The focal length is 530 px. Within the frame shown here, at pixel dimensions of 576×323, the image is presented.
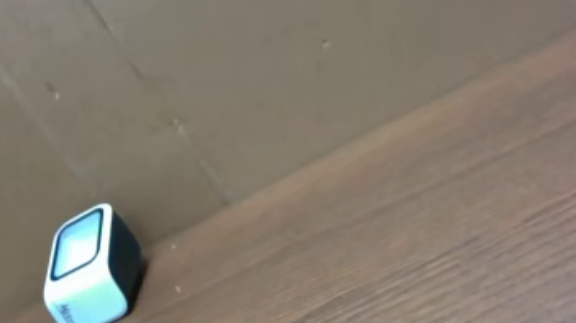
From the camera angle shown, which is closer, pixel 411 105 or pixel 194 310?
pixel 194 310

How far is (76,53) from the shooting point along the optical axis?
0.585m

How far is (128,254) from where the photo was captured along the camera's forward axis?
0.592 metres

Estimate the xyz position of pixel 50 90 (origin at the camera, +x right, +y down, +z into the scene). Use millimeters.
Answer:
(-277, -82, 602)

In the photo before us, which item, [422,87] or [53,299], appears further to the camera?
[422,87]

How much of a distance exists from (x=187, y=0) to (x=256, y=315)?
333mm

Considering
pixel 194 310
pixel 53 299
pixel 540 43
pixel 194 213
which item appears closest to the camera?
pixel 194 310

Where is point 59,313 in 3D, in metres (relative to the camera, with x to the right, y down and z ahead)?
(-0.246, 0.165, 0.547)

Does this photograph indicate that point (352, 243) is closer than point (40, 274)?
Yes

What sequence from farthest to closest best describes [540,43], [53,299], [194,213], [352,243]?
[194,213] > [540,43] > [53,299] > [352,243]

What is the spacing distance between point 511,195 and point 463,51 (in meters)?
0.233

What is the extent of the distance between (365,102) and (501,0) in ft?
0.551

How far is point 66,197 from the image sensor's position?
2.173 ft

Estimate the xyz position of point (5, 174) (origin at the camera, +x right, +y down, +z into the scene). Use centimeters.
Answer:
(-36.0, 1.6, 64.8)

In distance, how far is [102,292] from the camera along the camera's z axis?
53.7 centimetres

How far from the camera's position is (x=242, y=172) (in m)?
0.647

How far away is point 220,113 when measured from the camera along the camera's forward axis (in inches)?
24.24

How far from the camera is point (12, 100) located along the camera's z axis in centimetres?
60.7

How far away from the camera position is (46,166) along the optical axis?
0.643 m

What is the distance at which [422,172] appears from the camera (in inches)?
19.44

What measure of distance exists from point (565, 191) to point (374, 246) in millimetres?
141

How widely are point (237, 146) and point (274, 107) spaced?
66 mm

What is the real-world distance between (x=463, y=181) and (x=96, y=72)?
16.00 inches
